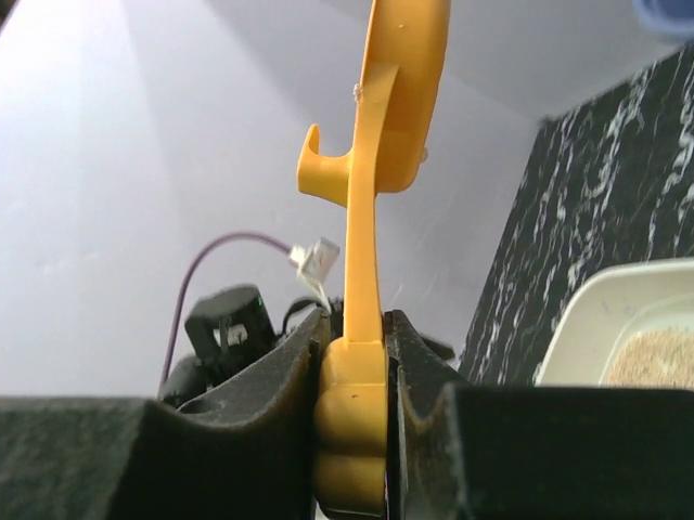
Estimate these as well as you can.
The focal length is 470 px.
### Compared with the spot at pixel (675, 225), is the spot at pixel (357, 74) closer to the camera?
no

### Checking: how far is the spot at pixel (182, 401) from my camera right now? (in centimetres)
44.0 centimeters

### The spot at pixel (621, 39) closer than 100 centimeters to the lens?
yes

